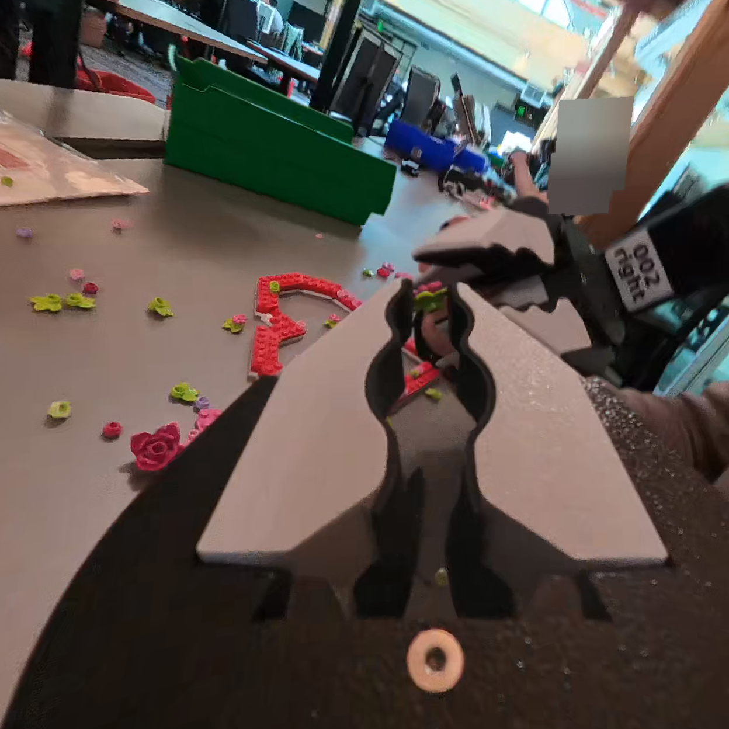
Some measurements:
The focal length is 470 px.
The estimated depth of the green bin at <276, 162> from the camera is 24 inches.
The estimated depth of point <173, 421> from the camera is 10 inches.
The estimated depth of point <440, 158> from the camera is 73 inches.
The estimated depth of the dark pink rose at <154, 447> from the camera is 9 inches.
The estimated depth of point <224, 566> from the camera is 3 inches.
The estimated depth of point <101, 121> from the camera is 24 inches.
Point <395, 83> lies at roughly 116 inches from the camera.
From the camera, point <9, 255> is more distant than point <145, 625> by 10 inches.
